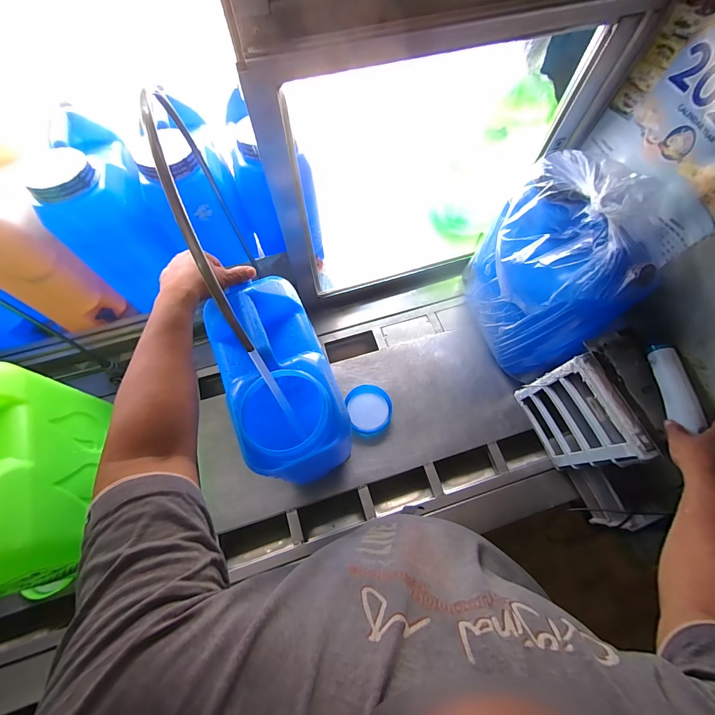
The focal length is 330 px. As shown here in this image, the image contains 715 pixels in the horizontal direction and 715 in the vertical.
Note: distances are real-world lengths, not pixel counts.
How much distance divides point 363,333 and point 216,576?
30.79 inches

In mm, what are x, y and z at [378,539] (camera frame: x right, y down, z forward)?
(27, 228, 406)

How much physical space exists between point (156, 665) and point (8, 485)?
18.37 inches

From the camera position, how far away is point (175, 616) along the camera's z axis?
203 mm

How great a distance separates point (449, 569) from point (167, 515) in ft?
0.952

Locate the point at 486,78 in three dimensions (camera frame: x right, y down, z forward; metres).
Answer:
(0.321, -0.696, 0.812)

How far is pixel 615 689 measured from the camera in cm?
20.4

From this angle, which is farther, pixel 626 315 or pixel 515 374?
pixel 515 374

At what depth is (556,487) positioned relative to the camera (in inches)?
32.64

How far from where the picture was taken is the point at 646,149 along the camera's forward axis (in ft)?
2.047

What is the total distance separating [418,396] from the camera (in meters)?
0.903

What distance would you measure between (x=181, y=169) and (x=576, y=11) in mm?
746

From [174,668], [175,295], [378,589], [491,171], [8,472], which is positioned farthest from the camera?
[491,171]

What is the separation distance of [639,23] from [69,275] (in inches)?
51.09

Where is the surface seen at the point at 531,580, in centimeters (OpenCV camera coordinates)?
(24.2, 31.2, 45.4)

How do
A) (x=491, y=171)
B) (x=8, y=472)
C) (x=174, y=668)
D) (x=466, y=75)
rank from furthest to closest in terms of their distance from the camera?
1. (x=491, y=171)
2. (x=466, y=75)
3. (x=8, y=472)
4. (x=174, y=668)

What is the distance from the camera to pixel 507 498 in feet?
2.719

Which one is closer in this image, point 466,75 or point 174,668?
point 174,668

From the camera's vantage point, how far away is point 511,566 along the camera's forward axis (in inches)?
17.80

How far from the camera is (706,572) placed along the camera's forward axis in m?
0.378

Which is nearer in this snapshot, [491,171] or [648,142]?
[648,142]

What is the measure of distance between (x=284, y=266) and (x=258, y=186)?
19.0 centimetres

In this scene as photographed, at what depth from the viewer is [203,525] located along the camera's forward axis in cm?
29.3
